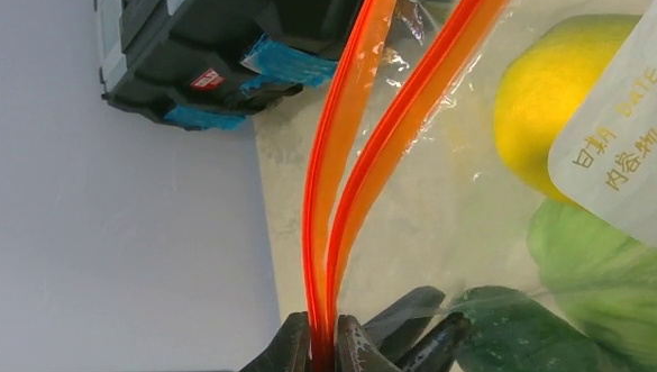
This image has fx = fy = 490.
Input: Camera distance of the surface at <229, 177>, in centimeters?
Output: Its depth is about 72.5 cm.
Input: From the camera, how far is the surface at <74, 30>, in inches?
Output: Close to 25.5 in.
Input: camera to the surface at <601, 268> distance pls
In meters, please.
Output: Depth: 0.253 m.
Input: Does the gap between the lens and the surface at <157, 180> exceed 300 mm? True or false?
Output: true
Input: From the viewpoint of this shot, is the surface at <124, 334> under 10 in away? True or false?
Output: false
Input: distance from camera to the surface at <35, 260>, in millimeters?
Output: Approximately 569 mm.
